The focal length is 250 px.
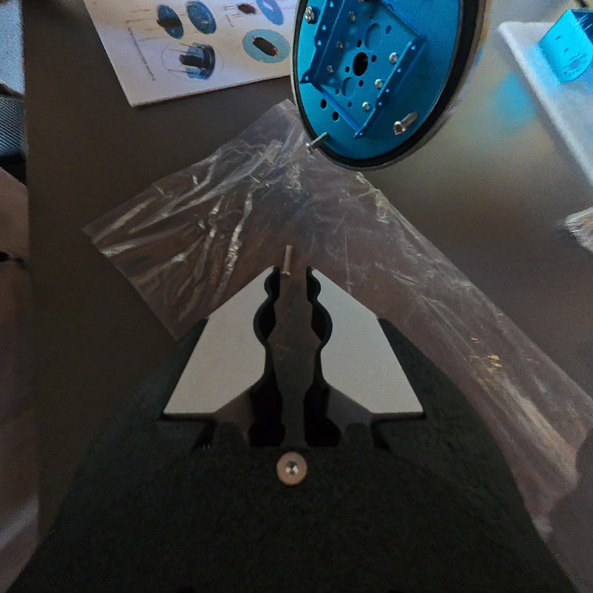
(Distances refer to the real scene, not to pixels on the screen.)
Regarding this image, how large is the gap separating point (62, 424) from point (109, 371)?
3.1 cm

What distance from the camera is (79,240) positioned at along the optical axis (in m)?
0.15

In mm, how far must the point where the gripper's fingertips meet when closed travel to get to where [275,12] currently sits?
252

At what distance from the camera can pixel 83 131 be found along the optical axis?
17.0 cm

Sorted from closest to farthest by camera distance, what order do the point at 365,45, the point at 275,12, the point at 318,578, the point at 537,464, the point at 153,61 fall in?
1. the point at 318,578
2. the point at 365,45
3. the point at 537,464
4. the point at 153,61
5. the point at 275,12

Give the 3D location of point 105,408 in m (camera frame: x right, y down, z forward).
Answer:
(-0.101, 0.059, 0.132)

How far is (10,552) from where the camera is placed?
0.380ft

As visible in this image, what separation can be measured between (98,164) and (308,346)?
183mm

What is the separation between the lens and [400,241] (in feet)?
0.60

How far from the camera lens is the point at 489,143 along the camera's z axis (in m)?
0.22

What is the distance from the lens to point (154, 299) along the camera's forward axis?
0.490ft

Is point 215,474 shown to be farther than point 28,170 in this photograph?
No

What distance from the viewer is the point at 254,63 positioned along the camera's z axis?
0.21 m

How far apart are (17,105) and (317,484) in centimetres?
48.4

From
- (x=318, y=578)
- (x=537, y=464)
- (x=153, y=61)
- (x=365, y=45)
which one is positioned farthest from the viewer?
(x=153, y=61)

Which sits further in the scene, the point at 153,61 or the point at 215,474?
the point at 153,61

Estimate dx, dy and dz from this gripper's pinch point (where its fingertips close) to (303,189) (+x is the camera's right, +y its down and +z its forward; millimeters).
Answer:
(6, -64, 30)

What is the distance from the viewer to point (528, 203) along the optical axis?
208 mm

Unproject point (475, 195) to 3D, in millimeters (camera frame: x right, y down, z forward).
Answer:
(146, -83, 203)

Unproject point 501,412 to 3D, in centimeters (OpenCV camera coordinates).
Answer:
(13.0, 7.4, 15.8)

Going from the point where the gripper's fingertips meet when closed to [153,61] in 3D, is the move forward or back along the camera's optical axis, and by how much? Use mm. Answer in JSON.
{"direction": "forward", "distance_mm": 39}

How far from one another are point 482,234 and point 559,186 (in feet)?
0.33

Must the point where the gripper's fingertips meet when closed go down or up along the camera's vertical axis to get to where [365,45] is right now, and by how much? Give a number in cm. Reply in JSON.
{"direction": "up", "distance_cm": 9.9}

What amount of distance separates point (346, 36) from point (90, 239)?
17.7 cm

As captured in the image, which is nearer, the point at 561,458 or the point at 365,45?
the point at 365,45

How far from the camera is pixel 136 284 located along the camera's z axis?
0.491 feet

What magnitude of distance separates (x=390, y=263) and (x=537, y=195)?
15.6cm
